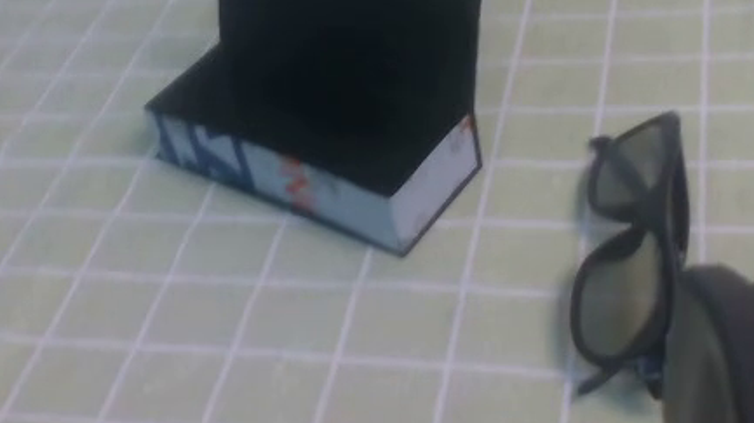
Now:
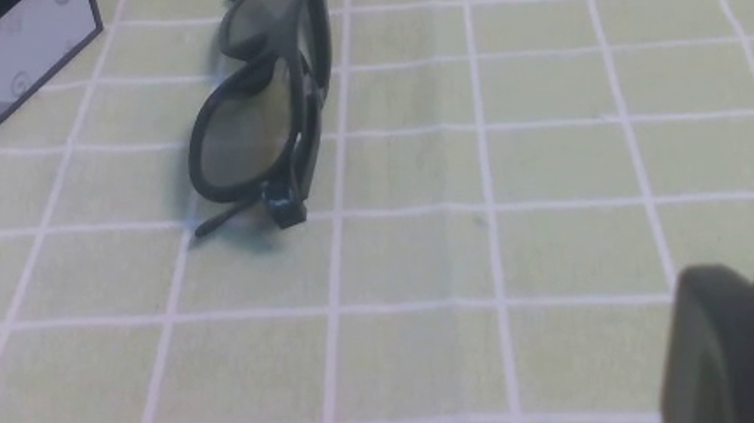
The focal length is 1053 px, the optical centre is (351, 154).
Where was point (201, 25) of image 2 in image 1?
[567, 168]
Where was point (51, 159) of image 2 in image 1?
[449, 296]
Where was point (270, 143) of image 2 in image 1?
[640, 309]
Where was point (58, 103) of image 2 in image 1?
[450, 240]
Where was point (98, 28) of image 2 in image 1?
[479, 166]
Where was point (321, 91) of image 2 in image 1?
[682, 254]
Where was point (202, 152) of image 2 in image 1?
[581, 315]
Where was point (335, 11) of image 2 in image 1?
[692, 165]
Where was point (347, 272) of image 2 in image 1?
out of view
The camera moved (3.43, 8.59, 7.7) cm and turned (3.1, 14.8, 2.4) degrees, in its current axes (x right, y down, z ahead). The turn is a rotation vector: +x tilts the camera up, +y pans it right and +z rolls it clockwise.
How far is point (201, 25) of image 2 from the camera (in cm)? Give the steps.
Match in image 1: (567, 168)
Lens distortion: small
Corrected for the turn = (567, 168) rotated by (-3.1, -14.8, -2.4) degrees = (294, 221)
Disparity in y = 221 - 25 = 196 px
Pixels from centre = 221 - 154 = 67 px
Depth = (focal length · move down - pixels from centre · move ahead) / disparity = (1053 · 8.59 - 67 · 7.7) / 196 = (9045.27 - 515.9) / 196 = 8529.37 / 196 = 43.5 cm
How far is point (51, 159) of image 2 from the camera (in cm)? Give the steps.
Match in image 1: (449, 296)
Lens distortion: small
Corrected for the turn = (449, 296) rotated by (-3.1, -14.8, -2.4) degrees = (182, 358)
Disparity in y = 358 - 159 = 199 px
Pixels from centre = 358 - 154 = 204 px
Depth = (focal length · move down - pixels from centre · move ahead) / disparity = (1053 · 8.59 - 204 · 7.7) / 199 = (9045.27 - 1570.8) / 199 = 7474.47 / 199 = 37.6 cm
